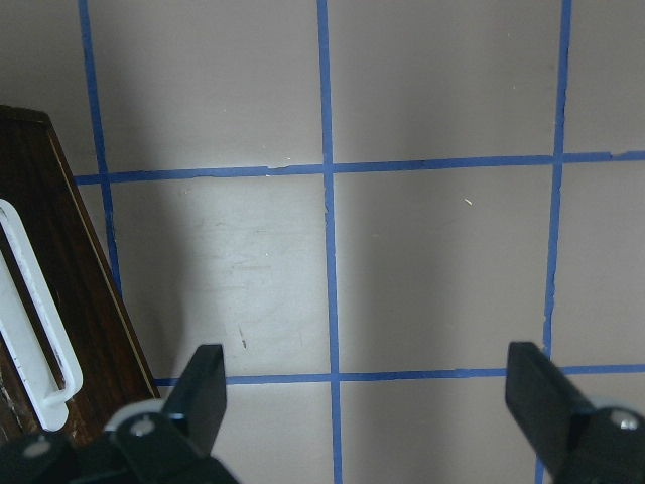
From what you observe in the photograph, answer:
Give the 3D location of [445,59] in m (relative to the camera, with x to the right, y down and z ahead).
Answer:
(0.114, -0.179, 0.468)

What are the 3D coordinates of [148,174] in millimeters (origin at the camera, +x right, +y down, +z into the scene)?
(-190, -69, 494)

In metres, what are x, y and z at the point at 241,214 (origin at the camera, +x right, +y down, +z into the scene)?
(-0.095, -0.028, 0.501)

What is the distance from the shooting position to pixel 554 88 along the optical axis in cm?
47.2

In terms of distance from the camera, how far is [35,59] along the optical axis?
47.3cm

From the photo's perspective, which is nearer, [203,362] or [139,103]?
[203,362]

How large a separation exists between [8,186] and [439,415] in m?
0.492

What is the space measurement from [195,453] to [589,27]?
0.527 m

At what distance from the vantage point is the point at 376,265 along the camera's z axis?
51.0cm

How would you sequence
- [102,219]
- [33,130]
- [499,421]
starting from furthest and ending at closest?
1. [499,421]
2. [102,219]
3. [33,130]

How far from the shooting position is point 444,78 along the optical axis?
18.57 inches

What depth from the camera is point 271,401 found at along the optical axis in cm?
54.3

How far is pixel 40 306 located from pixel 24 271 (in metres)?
0.028

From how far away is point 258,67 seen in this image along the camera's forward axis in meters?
0.472

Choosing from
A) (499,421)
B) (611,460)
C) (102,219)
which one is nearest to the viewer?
(611,460)

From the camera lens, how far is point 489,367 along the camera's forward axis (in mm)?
533

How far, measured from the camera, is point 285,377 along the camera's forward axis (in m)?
0.537

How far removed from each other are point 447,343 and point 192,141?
351 millimetres

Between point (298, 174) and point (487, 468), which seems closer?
point (298, 174)

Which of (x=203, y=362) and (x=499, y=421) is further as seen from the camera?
(x=499, y=421)

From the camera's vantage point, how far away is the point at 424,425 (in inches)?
21.52

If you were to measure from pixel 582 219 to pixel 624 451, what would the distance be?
0.463 metres

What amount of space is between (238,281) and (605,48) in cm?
44.3
